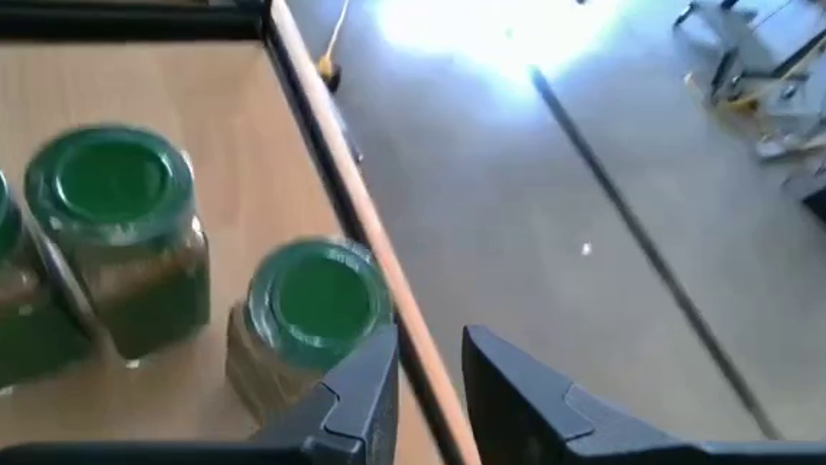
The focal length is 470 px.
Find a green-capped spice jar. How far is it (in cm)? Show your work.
Position in the image: (109, 183)
Edges: (71, 268), (193, 193)
Size in pixels = √((193 − 71)² + (268 − 193)²) = 143 px
Real size ≈ 4.2 cm
Distance = focal length × real size / size in pixels = 470 × 4.2 / 143 = 13.8 cm
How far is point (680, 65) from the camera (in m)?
2.385
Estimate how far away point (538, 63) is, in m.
2.005
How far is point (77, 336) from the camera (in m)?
0.182
